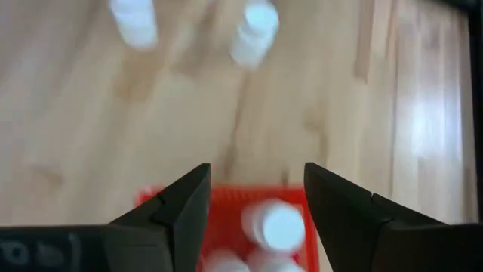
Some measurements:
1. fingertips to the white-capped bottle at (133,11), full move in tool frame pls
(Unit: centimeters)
11.3 cm left, then 8.5 cm up, then 16.6 cm forward
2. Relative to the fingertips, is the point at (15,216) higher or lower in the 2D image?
lower
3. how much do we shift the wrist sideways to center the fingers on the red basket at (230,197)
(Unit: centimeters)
2.0 cm left
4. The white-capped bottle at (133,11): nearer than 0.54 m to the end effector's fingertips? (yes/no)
yes
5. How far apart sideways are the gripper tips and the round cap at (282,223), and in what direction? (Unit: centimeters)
2.2 cm right
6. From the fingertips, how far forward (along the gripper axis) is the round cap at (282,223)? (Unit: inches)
around 2.2 in
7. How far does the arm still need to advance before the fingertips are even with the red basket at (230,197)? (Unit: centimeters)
around 12.3 cm
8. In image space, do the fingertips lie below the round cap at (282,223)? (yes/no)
no
